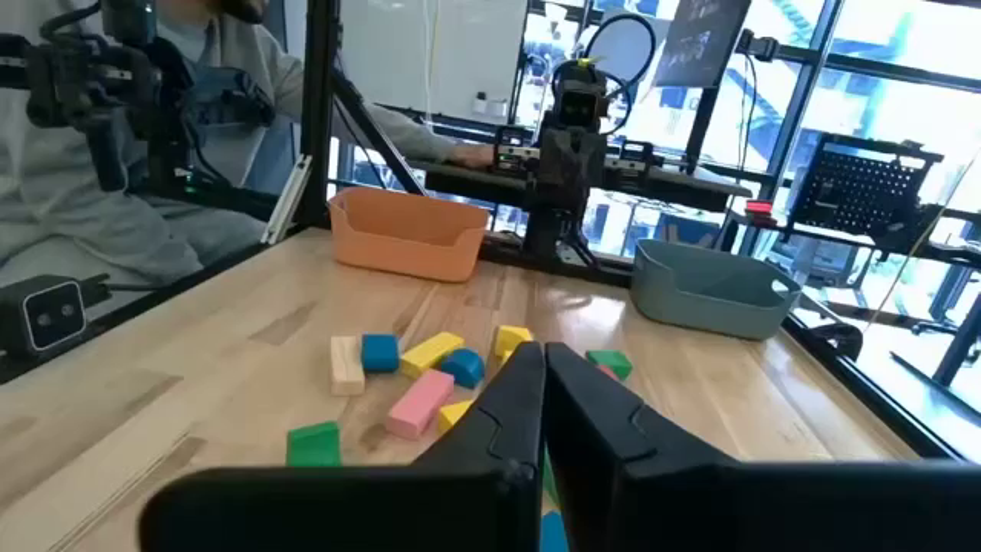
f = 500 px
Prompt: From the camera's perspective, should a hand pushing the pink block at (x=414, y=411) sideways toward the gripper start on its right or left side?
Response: left

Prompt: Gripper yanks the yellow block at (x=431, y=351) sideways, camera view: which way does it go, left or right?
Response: right

